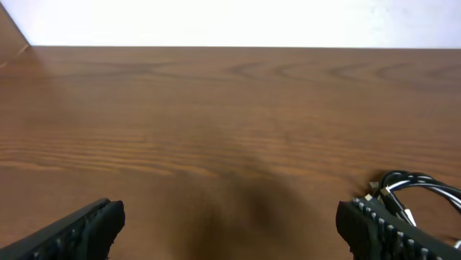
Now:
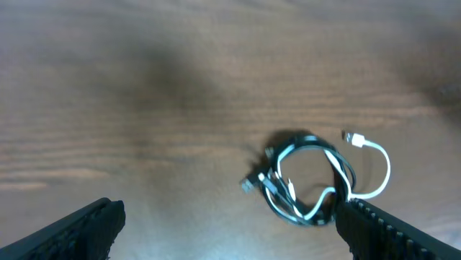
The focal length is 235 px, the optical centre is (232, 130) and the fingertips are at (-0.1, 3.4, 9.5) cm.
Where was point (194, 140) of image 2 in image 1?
[295, 164]
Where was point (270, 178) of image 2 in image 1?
[379, 200]
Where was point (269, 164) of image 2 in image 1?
[376, 193]
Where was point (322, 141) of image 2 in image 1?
[441, 183]
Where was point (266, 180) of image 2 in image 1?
[374, 201]
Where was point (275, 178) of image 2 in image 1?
[387, 200]
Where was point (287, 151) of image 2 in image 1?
[399, 183]
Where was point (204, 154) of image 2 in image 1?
[304, 176]
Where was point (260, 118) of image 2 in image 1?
[361, 156]
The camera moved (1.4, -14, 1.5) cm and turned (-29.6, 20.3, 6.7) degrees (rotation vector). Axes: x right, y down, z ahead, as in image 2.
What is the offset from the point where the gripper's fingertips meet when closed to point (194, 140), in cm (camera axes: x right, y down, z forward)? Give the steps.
In image 1: (295, 164)
Lens distortion: small
With the camera's turn undone = (295, 164) rotated by (29.6, -20.3, -6.7) degrees = (206, 35)
Parallax in y = 35 - 140 = -105 px
Pixels from centre = 35 - 130 = -95 px
Depth = (focal length × move down - pixels from centre × move ahead) / parallax = (235 × (-14) - (-95) × 1.5) / (-105) = (-3290 - (-142.5)) / (-105) = -3147.5 / (-105) = 30.0 cm
Right of the camera = (x - centre x) × depth / focal length = (194 - 232) × 30.0 / 235 = -4.9 cm
Down from the camera = (y - centre y) × depth / focal length = (140 - 130) × 30.0 / 235 = 1.3 cm
Offset = (right, down, depth) - fingertips = (-4.9, 1.3, 30.0) - (-0.1, 3.4, 9.5) = (-4.8, -2.1, 20.5) cm
Between the fingers? no
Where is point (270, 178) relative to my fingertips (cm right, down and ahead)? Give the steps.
In image 1: (379, 200)
Lens distortion: small
With the camera's turn undone = (379, 200) rotated by (29.6, -20.3, -6.7) degrees = (279, 63)
Parallax in y = 63 - 178 = -115 px
Pixels from centre = 63 - 130 = -67 px
Depth = (focal length × move down - pixels from centre × move ahead) / parallax = (235 × (-14) - (-67) × 1.5) / (-115) = (-3290 - (-100.5)) / (-115) = -3189.5 / (-115) = 27.7 cm
Right of the camera = (x - centre x) × depth / focal length = (270 - 232) × 27.7 / 235 = 4.5 cm
Down from the camera = (y - centre y) × depth / focal length = (178 - 130) × 27.7 / 235 = 5.7 cm
Offset = (right, down, depth) - fingertips = (4.5, 5.7, 27.7) - (-0.1, 3.4, 9.5) = (4.6, 2.3, 18.2) cm
Between the fingers? no
